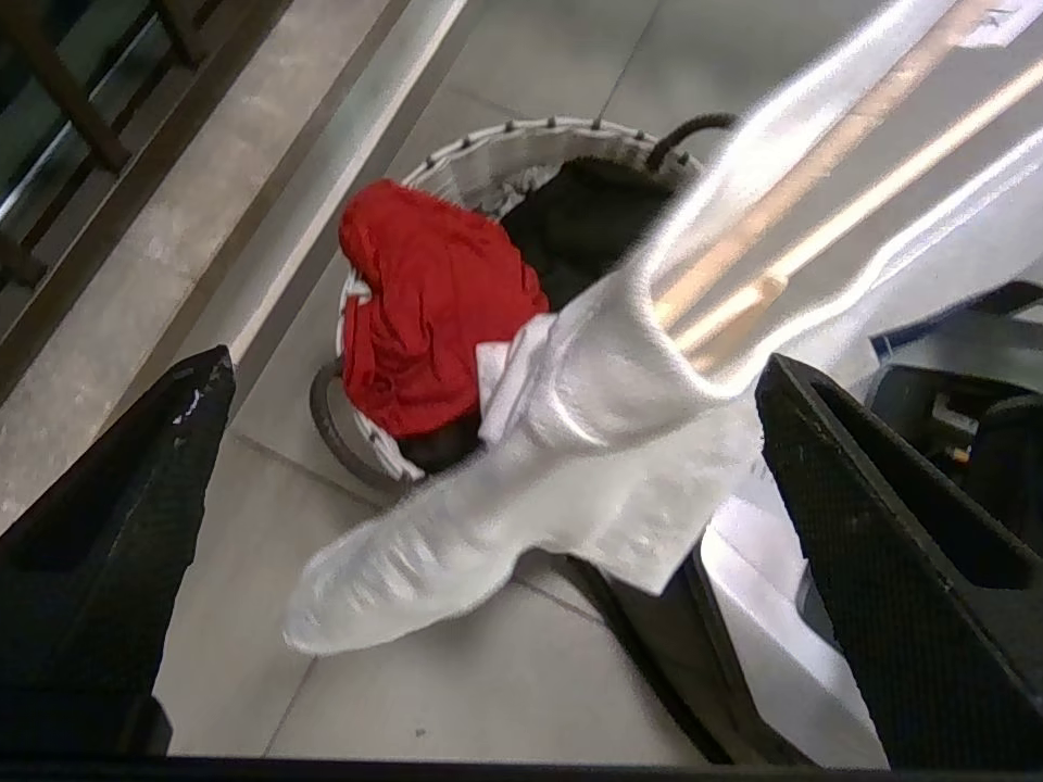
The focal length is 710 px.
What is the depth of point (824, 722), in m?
0.59
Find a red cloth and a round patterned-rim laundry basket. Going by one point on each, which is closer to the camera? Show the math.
Red cloth: at (436, 256), depth ≈ 56.6 cm
Round patterned-rim laundry basket: at (464, 172), depth ≈ 68.0 cm
Comparison: 56.6 < 68.0
Closer: red cloth
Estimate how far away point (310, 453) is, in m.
0.92
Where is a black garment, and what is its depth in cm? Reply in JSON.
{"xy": [576, 224], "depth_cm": 63.0}
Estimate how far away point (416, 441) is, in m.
0.60
